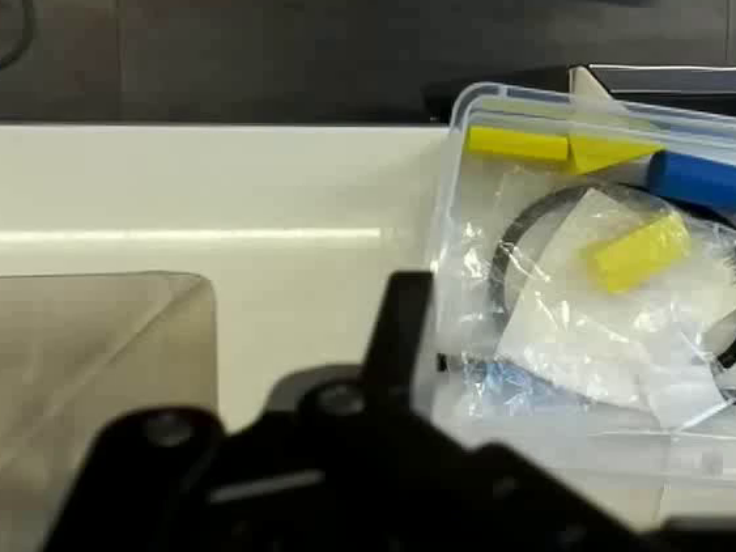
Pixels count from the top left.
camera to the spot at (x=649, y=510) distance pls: 0.638 m.
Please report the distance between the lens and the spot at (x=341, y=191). 0.589 m.
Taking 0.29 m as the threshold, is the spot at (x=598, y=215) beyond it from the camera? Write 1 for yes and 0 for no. 1
